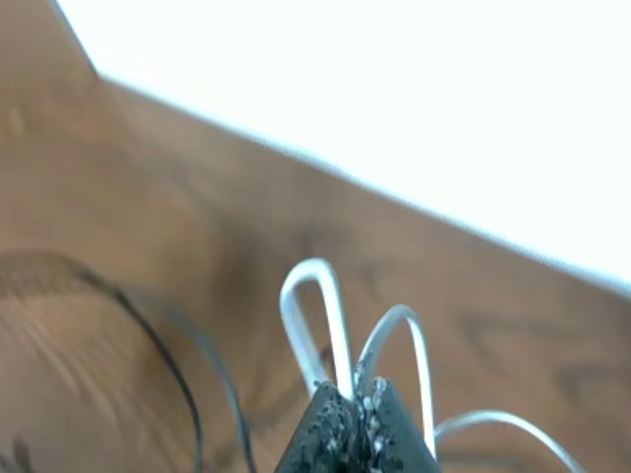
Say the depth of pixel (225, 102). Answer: 26.4 in from the camera.
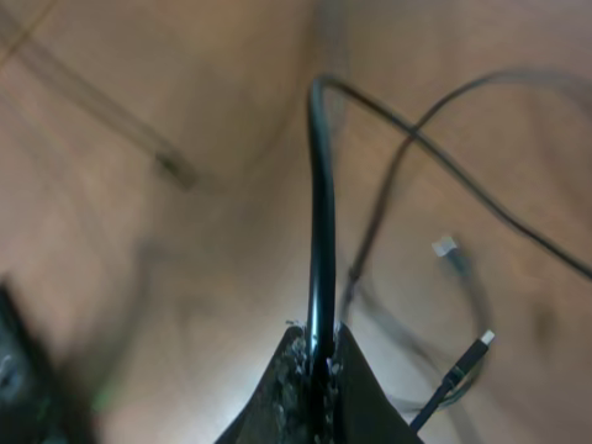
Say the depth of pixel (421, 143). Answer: 14.2 in from the camera.
